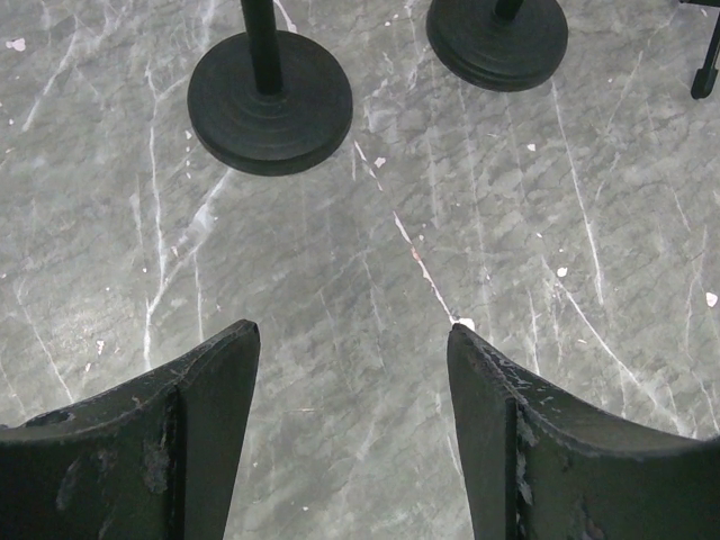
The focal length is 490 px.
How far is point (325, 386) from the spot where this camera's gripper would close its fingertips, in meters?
0.142

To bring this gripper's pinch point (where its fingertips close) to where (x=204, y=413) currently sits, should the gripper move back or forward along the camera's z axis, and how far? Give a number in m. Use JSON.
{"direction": "back", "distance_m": 0.047}

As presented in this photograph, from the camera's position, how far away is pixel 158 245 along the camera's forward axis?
299mm

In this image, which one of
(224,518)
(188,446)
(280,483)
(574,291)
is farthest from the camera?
(574,291)

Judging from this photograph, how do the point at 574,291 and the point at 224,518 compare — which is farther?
the point at 574,291

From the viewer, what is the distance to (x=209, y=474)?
0.348ft

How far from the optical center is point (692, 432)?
0.291m

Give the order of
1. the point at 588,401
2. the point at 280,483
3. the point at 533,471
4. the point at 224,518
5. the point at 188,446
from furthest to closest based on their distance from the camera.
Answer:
the point at 588,401 > the point at 280,483 > the point at 224,518 > the point at 188,446 > the point at 533,471

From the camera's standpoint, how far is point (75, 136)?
0.317 meters

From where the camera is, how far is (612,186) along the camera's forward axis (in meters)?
0.343

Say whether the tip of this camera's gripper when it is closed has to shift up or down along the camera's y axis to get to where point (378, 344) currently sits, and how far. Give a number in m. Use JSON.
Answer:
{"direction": "down", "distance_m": 0.026}

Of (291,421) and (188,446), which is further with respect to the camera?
(291,421)

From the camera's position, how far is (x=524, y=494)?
7.4 cm

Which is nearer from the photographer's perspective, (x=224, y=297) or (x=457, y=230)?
(x=224, y=297)

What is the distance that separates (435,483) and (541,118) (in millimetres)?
264

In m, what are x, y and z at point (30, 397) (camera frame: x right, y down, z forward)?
(-0.179, 0.069, 0.265)

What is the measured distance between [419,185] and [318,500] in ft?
0.668

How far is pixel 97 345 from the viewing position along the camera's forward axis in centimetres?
27.7

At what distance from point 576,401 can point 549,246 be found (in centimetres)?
25.3

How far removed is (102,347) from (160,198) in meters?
0.096

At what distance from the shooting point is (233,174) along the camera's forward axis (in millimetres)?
318

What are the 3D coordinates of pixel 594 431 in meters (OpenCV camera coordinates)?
(0.033, 0.023, 0.068)

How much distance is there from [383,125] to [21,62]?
0.812 ft

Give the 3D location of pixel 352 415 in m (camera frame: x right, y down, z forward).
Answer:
(-0.004, 0.083, 0.277)

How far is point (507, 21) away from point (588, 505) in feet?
1.247

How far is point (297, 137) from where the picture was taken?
31.5 cm

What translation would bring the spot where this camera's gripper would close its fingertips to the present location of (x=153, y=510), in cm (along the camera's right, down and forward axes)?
(-3.2, 2.1, -6.9)
